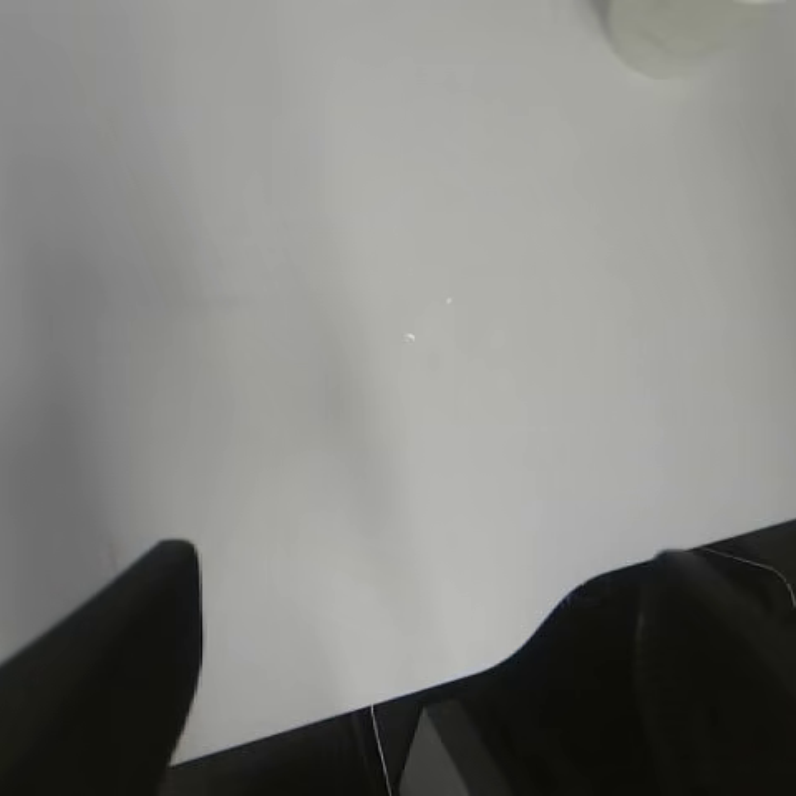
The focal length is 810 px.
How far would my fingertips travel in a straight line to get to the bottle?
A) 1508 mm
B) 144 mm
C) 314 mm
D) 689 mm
C) 314 mm
